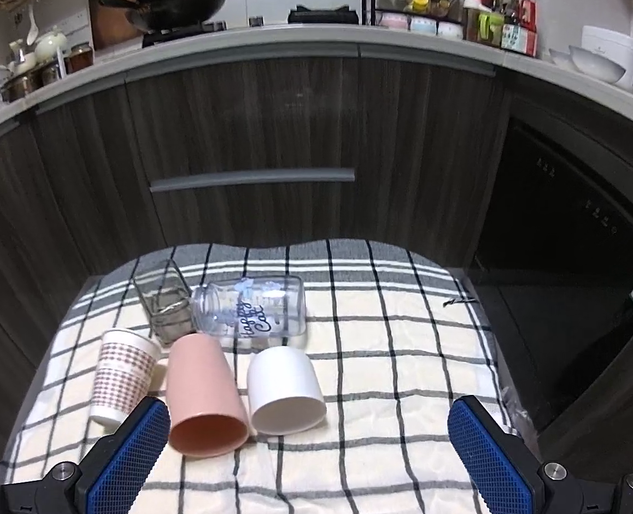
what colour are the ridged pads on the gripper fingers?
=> blue
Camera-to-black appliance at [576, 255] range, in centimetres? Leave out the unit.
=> 51.3
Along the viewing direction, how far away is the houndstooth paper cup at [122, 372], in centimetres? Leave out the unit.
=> 26.9
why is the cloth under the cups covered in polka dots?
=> it isn't, the cloth has a checked pattern of dark lines.
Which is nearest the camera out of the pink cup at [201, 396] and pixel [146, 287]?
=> pink cup at [201, 396]
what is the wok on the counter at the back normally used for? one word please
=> cooking
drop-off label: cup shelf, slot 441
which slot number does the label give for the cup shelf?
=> slot 441
